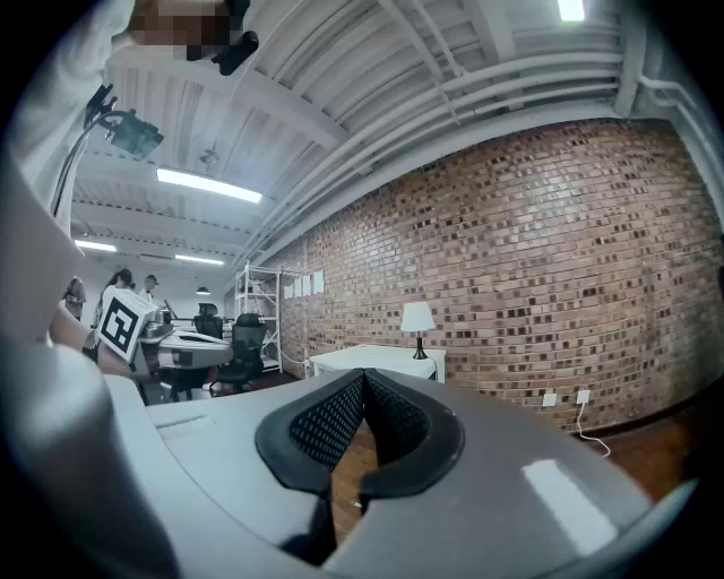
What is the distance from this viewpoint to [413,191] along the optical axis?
4.713 feet

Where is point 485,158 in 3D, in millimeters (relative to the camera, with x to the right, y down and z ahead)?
(986, -1024, 1020)

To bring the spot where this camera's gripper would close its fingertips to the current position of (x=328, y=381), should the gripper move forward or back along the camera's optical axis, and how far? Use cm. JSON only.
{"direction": "back", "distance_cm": 1.8}

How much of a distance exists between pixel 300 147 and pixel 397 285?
196.7cm

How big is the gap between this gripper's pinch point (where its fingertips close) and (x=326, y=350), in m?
2.095

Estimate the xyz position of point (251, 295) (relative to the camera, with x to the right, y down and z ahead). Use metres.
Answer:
(-1.931, 0.184, 2.625)

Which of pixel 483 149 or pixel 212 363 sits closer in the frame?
pixel 212 363

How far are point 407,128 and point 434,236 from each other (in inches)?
38.01

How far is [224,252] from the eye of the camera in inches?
171.69

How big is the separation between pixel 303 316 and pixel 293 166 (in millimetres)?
2076

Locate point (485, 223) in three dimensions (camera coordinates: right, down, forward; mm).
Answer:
(878, -446, 1043)

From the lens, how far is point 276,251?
325.8cm

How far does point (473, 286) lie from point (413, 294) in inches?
18.43

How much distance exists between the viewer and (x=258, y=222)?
10.415 feet

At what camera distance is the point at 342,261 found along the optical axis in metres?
1.950

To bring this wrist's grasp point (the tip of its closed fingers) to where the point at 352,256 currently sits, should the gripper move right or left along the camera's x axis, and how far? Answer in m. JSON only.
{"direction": "left", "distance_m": 0.123}

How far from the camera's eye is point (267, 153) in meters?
1.627

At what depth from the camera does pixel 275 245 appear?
3.342 metres

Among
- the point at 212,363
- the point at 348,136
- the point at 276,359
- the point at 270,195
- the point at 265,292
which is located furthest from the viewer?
the point at 265,292

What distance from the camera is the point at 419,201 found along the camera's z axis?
1.394 m

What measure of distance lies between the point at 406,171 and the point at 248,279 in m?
2.749

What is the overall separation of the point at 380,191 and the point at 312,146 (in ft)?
3.299

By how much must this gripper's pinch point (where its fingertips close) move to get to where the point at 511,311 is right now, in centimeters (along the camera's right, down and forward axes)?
(97.0, 12.0, 79.8)

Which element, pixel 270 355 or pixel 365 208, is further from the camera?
pixel 270 355

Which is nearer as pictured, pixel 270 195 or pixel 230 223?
pixel 270 195

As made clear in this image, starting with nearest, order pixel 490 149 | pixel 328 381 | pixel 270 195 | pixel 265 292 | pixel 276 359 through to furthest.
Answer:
pixel 328 381 < pixel 490 149 < pixel 270 195 < pixel 276 359 < pixel 265 292

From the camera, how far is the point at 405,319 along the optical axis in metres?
1.055
